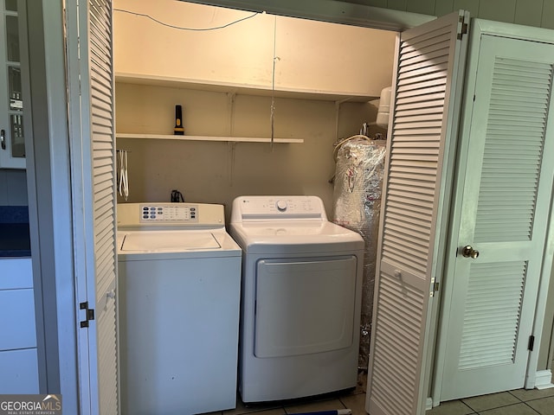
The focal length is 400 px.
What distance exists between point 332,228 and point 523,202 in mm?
1050

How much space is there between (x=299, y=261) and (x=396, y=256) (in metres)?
0.50

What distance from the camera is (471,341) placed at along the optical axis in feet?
7.28

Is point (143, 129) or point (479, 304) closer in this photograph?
point (479, 304)

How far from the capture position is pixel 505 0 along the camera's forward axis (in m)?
1.99

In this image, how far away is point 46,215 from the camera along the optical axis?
1287 mm

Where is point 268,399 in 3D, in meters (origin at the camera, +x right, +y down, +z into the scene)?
(-0.05, 1.07, 2.22)

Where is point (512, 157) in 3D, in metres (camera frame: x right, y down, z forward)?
(1.22, -0.26, 2.06)

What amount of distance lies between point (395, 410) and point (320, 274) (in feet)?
2.44

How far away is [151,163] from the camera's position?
2635 mm

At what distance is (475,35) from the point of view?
182 cm

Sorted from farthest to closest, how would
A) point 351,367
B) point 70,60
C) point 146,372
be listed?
point 351,367 → point 146,372 → point 70,60

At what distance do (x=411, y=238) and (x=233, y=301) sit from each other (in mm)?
947

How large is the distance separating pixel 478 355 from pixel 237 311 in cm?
139

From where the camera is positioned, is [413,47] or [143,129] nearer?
[413,47]

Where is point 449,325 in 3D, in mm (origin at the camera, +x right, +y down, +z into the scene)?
(926, 633, 2139)

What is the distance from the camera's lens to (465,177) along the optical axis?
1.98 metres

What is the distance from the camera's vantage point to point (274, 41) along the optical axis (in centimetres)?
275

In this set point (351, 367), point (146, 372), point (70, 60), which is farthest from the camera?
point (351, 367)

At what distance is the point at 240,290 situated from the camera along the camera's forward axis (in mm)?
2109

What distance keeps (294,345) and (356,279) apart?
0.50 m

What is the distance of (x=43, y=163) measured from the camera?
1.26 metres

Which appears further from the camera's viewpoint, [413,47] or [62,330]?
[413,47]
